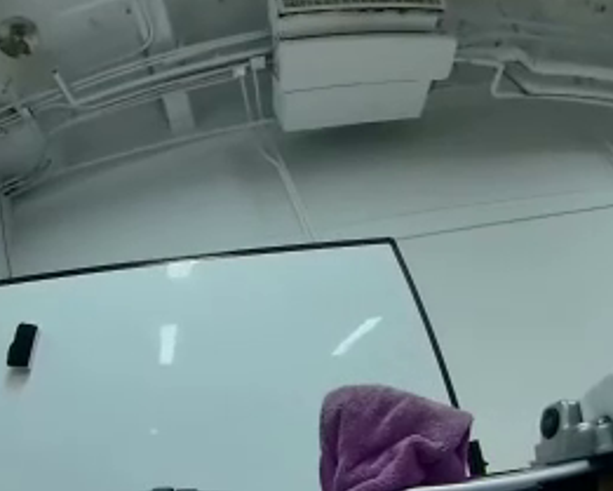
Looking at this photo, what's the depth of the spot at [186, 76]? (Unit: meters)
Approx. 1.87 m
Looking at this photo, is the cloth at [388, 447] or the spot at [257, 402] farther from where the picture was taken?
The spot at [257, 402]
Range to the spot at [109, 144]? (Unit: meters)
Approx. 2.09 m
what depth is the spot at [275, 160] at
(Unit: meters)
Approx. 2.09 m
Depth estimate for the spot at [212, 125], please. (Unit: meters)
Approx. 2.22 m
